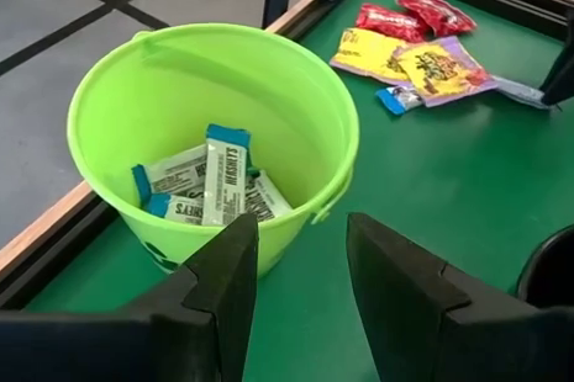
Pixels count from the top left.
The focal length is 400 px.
Which side of the yellow packet at (364,56) do I put my fingers on to slide it farther from the gripper, left or right, in the camera view?
a) right
b) left
b) left

Nudging the yellow packet at (364,56) sideways with fingers on its left side in the camera's view: toward the gripper or away from the gripper?
a) away from the gripper
b) toward the gripper
a) away from the gripper

Mirror this picture across its vertical midline: is the green bucket at (195,75) now left or right of centre?
a) right
b) left
a) right

